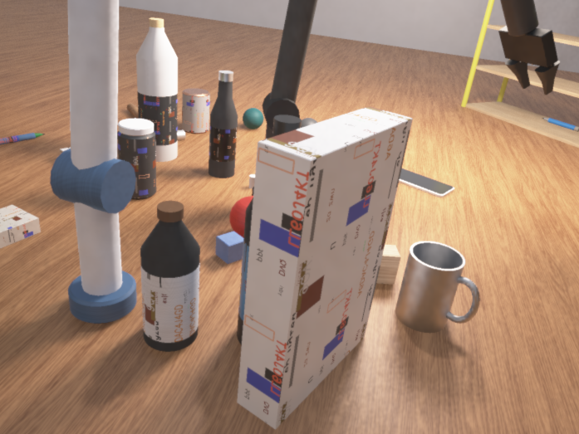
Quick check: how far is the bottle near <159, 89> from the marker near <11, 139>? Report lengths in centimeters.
~38.7 centimetres
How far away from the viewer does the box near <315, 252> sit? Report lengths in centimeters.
46.4 centimetres, roughly.
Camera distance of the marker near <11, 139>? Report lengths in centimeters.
It's about 116.8 centimetres away.
